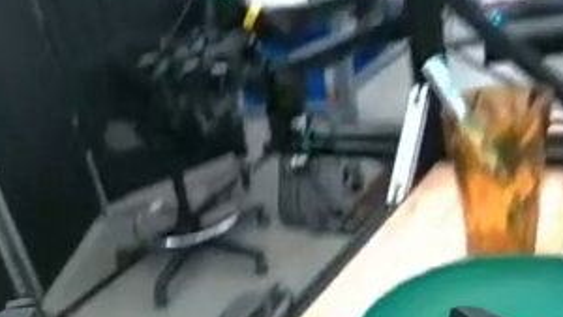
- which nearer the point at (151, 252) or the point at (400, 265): The point at (400, 265).
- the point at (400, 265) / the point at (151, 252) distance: 2.07 m.
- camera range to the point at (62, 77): 2.82 m.
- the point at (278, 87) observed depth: 0.95 m.
